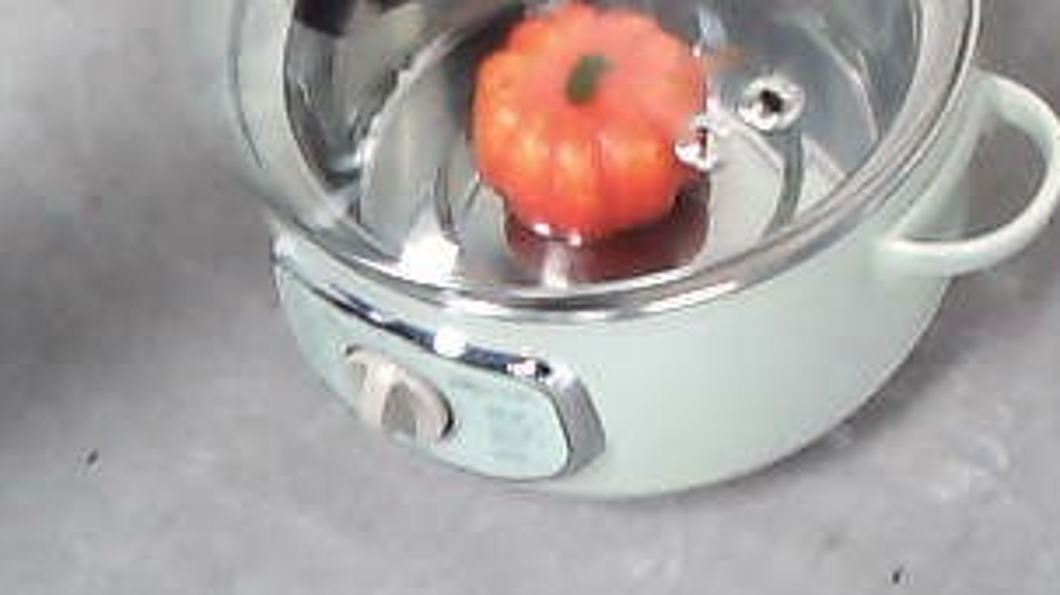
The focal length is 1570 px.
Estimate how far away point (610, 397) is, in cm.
47.1
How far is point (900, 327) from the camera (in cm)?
51.0
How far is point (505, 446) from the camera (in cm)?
49.3
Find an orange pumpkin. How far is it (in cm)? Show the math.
Location: (589, 96)
Endpoints: (569, 235), (603, 10)
Apparent size = sqrt((603 - 569)^2 + (235 - 10)^2) = 228 px
Physical size: about 7.4 cm
Depth = focal length * physical size / apparent size = 1570 * 7.4 / 228 = 51.0 cm
